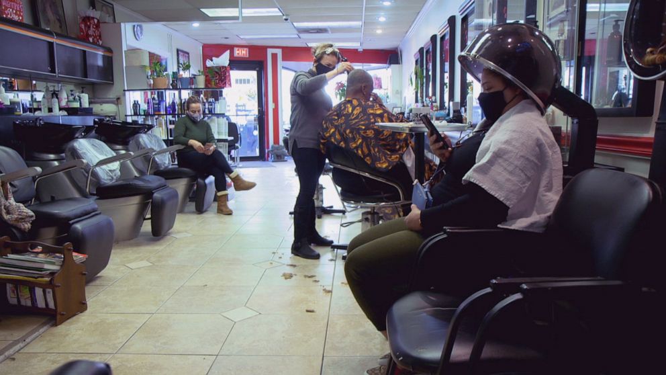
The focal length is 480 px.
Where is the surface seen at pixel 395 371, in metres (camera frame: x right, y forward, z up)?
(0.18, 1.38, -0.53)

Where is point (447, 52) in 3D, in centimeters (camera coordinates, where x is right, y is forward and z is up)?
(142, 588, 167)

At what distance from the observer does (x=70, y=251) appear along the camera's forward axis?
227cm

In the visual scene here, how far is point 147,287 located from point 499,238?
213 centimetres

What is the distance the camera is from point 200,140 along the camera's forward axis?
5039 millimetres

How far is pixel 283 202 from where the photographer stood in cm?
537

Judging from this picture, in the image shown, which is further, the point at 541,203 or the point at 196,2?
the point at 196,2

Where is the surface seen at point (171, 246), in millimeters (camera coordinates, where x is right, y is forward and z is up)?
(-1226, 3609, -451)

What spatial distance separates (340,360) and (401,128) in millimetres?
1059

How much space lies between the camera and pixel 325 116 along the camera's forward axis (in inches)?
115

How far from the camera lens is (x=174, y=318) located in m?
2.30

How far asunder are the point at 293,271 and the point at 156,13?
16.9 ft

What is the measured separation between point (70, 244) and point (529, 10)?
9.26ft

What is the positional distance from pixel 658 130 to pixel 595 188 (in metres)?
0.41

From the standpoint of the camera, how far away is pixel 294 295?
257cm

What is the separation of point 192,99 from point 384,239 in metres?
4.02

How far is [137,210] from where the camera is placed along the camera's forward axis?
3.73 metres

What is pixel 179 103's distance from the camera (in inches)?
225

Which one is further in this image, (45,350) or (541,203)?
(45,350)

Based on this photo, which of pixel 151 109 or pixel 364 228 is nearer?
pixel 364 228

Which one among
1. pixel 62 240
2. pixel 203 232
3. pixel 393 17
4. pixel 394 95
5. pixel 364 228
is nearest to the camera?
pixel 62 240

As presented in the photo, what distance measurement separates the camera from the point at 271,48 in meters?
10.8

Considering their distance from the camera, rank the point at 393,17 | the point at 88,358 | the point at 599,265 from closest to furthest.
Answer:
the point at 599,265
the point at 88,358
the point at 393,17
